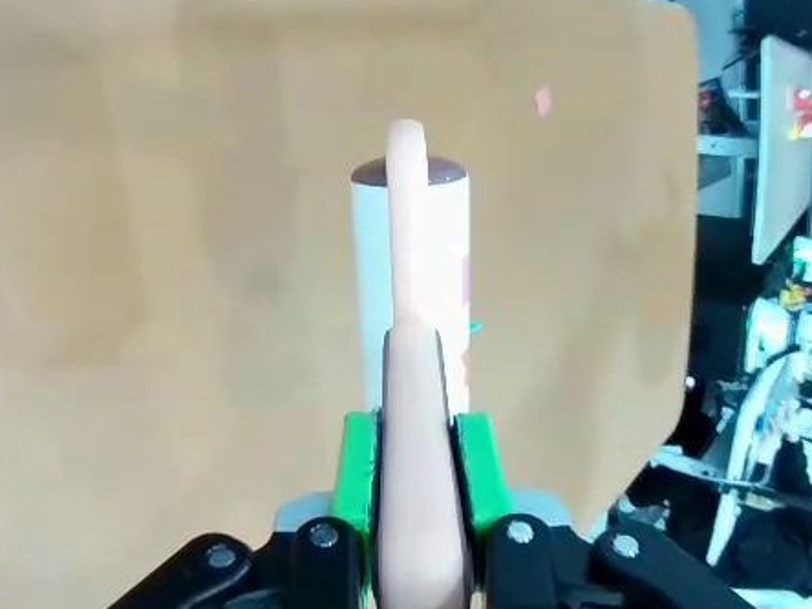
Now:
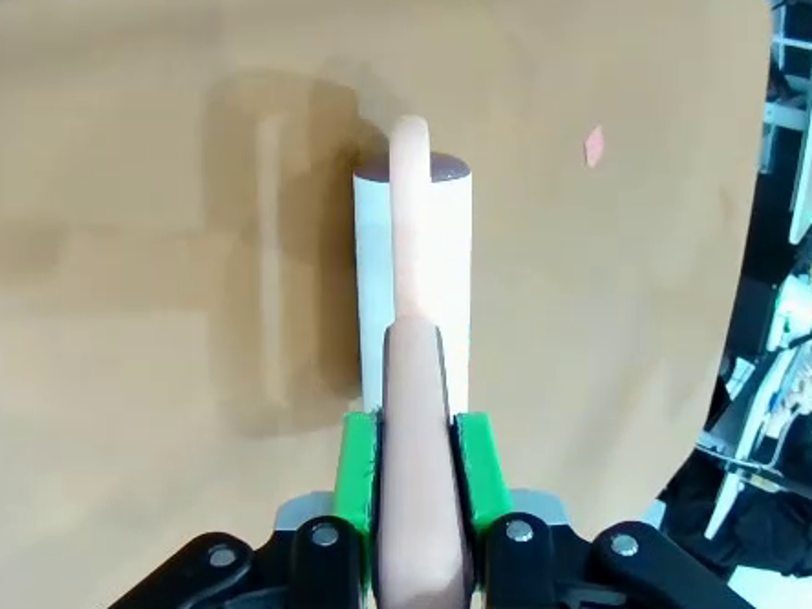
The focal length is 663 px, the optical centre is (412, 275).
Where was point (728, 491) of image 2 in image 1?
[725, 514]
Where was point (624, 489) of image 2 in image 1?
[610, 438]
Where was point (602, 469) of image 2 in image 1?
[586, 405]
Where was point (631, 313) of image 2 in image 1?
[593, 255]
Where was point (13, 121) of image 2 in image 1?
[185, 1]
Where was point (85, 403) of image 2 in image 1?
[206, 192]
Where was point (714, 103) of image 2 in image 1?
[646, 91]
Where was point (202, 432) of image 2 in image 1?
[277, 240]
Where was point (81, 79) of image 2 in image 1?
out of view
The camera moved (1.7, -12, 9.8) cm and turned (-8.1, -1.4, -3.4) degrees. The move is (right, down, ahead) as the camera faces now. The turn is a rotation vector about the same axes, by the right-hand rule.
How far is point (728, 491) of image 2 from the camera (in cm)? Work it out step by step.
In image 1: (725, 514)
Lens distortion: too large to triangulate
Depth by eye ≈ 190.3 cm
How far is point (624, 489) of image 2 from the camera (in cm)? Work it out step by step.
In image 1: (610, 438)
Lens distortion: too large to triangulate
Depth by eye ≈ 62.3 cm
